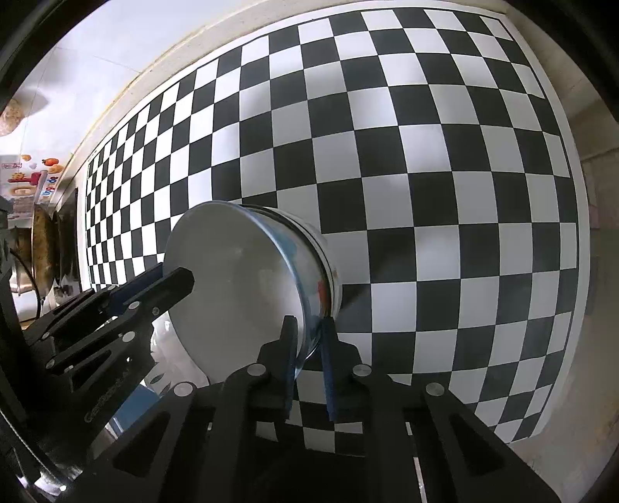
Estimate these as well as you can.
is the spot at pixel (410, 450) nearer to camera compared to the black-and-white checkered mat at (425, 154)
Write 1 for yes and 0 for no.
1
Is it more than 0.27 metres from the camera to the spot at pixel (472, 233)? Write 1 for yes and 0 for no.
0
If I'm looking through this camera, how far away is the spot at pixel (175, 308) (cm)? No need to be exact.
about 16 centimetres
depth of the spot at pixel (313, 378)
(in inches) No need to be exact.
about 9 inches
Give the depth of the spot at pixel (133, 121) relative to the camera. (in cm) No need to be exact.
about 31 centimetres
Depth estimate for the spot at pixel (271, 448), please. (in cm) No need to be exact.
about 27 centimetres
